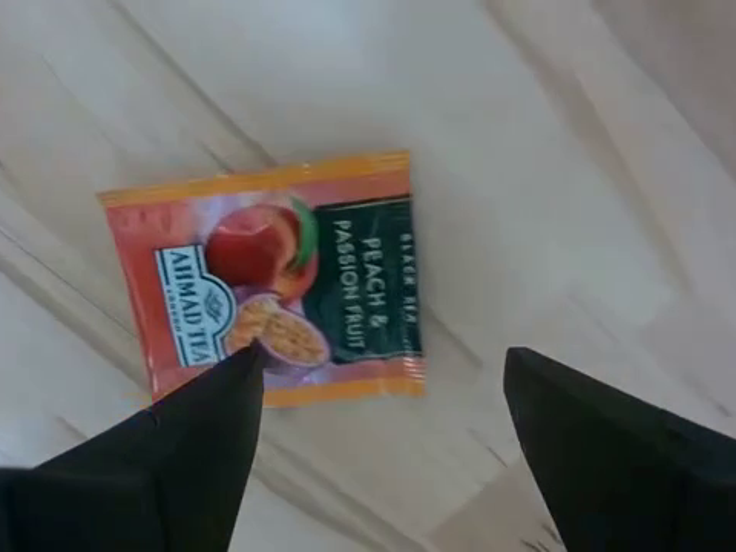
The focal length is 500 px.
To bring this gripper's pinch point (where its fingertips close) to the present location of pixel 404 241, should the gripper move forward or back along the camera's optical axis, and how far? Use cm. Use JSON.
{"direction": "forward", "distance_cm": 2.2}

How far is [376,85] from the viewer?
0.124 metres

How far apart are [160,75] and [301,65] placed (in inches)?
1.37

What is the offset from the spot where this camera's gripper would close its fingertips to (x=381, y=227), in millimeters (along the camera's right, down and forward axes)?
(0, -32, 20)

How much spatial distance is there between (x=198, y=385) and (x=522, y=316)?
0.307 feet

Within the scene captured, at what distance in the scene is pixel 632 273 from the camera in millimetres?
142

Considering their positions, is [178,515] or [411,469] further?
[411,469]

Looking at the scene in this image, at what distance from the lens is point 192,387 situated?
0.272 feet

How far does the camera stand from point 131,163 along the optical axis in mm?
124

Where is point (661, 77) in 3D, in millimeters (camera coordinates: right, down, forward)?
(74, -50, 129)

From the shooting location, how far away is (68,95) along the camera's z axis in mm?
118

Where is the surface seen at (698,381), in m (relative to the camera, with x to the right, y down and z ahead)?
(0.098, 0.031, 0.153)

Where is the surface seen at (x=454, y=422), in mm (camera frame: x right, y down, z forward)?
(26, 44, 150)

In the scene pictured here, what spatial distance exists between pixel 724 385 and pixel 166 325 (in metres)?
0.162

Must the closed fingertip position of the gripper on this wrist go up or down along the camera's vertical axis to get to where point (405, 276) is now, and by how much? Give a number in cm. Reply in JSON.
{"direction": "up", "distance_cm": 1.9}

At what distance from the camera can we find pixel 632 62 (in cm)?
12.8

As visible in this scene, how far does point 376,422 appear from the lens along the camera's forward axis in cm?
14.8

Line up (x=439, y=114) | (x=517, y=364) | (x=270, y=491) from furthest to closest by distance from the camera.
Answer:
1. (x=270, y=491)
2. (x=439, y=114)
3. (x=517, y=364)

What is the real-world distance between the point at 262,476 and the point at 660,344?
0.123 metres

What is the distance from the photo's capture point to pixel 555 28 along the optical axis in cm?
12.4

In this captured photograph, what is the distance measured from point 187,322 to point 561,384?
0.091 m

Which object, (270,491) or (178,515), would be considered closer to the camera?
(178,515)

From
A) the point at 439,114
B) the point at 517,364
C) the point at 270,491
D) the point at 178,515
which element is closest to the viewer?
the point at 178,515

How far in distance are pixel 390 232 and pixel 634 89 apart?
0.233 ft

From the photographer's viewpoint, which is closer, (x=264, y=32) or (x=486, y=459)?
(x=264, y=32)

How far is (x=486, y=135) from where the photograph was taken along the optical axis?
0.425ft

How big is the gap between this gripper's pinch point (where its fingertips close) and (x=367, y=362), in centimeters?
2.9
